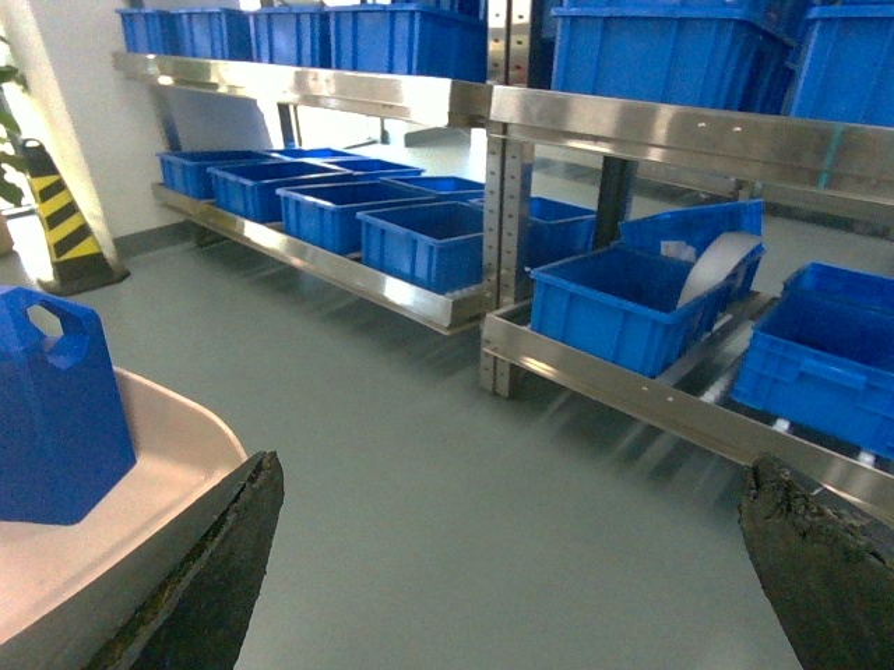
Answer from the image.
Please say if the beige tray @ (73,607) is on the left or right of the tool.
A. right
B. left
B
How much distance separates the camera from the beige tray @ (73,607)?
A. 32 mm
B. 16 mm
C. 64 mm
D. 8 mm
C
